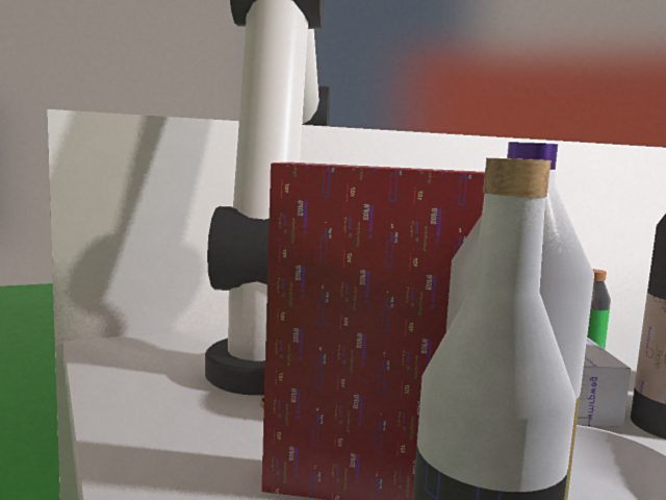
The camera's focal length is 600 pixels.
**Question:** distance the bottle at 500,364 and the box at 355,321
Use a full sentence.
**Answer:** The bottle at 500,364 and the box at 355,321 sit about 225 millimeters from each other.

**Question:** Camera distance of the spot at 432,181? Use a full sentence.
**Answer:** The distance from the camera to the spot at 432,181 is 469 millimeters.

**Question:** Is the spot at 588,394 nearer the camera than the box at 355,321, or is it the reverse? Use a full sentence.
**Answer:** Comparing the spot at 588,394 and the box at 355,321, the smaller distance from the camera belongs to the box at 355,321.

